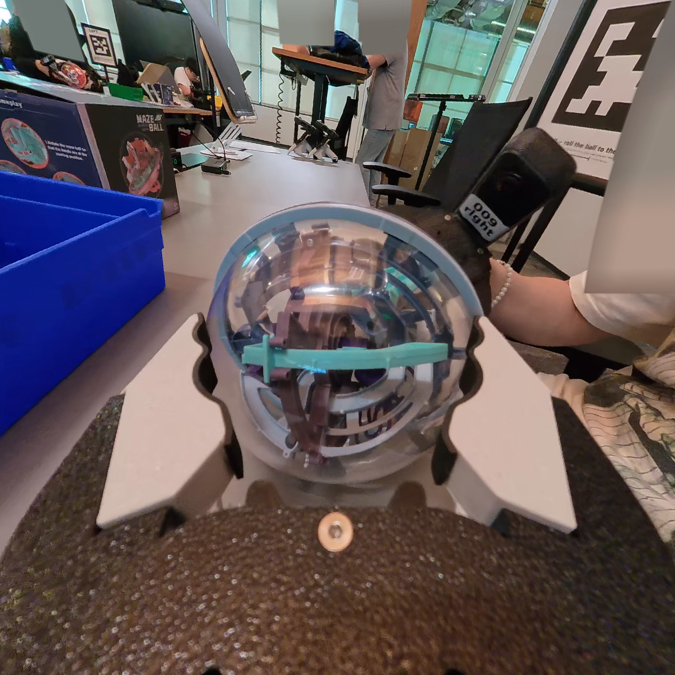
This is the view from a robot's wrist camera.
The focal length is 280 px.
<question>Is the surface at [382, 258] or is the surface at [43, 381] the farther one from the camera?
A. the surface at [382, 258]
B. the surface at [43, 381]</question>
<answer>B.</answer>
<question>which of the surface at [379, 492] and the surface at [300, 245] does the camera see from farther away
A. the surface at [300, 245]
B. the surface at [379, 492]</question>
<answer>B.</answer>
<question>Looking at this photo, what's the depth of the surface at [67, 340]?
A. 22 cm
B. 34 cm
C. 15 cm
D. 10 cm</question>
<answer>A.</answer>
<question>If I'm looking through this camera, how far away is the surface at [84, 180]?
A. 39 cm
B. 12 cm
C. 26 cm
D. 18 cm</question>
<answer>A.</answer>
